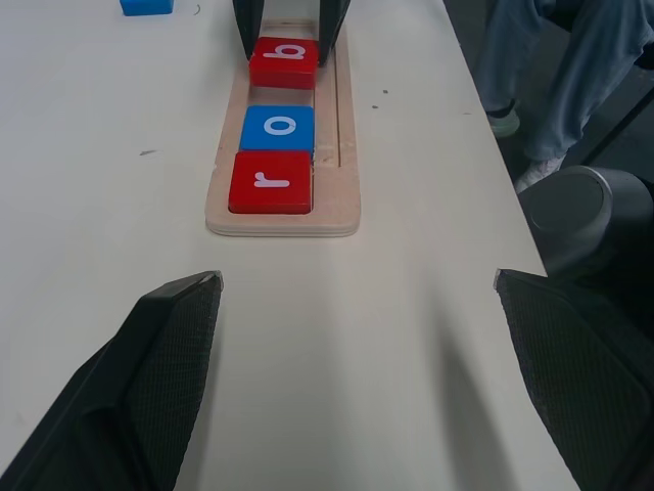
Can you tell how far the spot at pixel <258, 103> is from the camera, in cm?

The depth is 22.5 centimetres.

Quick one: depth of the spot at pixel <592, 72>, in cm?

Its depth is about 91.6 centimetres.

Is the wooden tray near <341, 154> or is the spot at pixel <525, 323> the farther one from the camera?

The wooden tray near <341, 154>, I'd say.

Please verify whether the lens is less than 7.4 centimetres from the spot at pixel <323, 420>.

nope

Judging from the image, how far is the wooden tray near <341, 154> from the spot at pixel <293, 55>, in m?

Somewhere around 0.070 metres.

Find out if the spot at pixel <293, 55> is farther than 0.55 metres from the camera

nope

